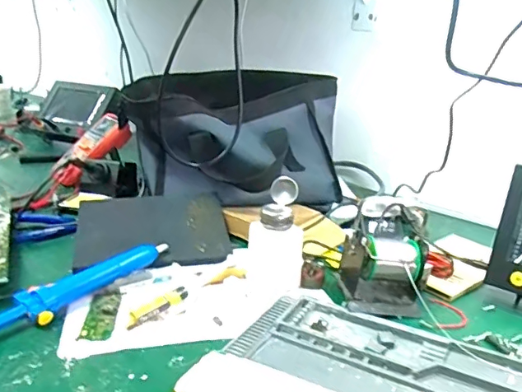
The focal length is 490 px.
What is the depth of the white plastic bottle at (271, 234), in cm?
60.6
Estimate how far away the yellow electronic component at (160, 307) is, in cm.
54.1
